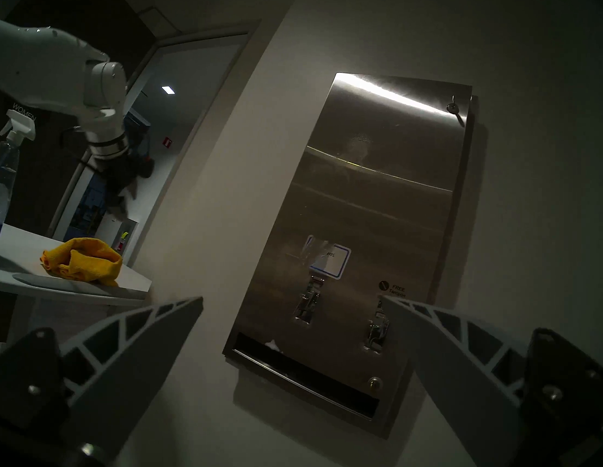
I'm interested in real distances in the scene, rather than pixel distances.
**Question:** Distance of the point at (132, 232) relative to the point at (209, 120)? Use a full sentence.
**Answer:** The distance separating the point at (209, 120) and the point at (132, 232) is roughly 109.3 inches.

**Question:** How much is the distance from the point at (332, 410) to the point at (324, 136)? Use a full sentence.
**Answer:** From the point at (332, 410) to the point at (324, 136) it is 20.1 inches.

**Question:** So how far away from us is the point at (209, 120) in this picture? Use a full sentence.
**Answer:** The distance between the lens and the point at (209, 120) is 45.9 inches.

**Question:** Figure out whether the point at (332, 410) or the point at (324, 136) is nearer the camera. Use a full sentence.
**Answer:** Looking at the point at (324, 136) and the point at (332, 410), the camera sits closer to the point at (332, 410).

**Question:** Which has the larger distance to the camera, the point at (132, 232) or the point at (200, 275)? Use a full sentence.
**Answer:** Of the point at (132, 232) and the point at (200, 275), the camera is farther from the point at (132, 232).

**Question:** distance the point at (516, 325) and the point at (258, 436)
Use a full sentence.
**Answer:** The segment joining the point at (516, 325) and the point at (258, 436) has a length of 19.6 inches.

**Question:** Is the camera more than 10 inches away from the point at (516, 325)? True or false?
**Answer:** True

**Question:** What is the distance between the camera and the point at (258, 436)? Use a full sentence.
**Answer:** From the look of it, the point at (258, 436) is 18.0 inches from the camera.

